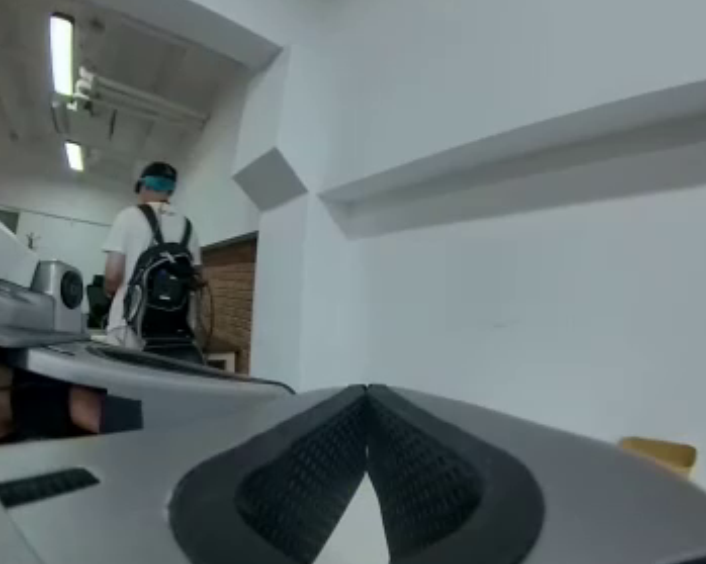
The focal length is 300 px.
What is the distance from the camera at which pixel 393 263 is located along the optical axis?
1063 millimetres

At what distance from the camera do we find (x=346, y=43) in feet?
3.63

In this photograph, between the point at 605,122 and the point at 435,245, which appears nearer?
the point at 605,122

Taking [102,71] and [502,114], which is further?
[102,71]

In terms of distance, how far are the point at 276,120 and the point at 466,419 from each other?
1.25 m

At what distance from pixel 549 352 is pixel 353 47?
1.34m

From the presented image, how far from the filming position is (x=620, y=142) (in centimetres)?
54.3

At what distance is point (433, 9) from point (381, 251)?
2.953ft

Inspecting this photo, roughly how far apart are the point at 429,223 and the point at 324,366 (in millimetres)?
653

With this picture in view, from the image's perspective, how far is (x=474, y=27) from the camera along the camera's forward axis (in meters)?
0.67

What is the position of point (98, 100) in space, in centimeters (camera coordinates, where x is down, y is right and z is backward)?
(-185.0, -281.5, -239.1)

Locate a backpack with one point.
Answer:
[154, 279]

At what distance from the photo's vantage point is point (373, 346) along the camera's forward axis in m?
1.10

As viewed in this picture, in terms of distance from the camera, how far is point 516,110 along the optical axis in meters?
0.60

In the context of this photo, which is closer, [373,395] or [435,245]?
[373,395]

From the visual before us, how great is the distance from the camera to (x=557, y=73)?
1.697 feet

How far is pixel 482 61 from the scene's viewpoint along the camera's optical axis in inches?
25.82

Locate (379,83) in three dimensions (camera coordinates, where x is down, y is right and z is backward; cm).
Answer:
(-70.8, 9.1, -94.6)
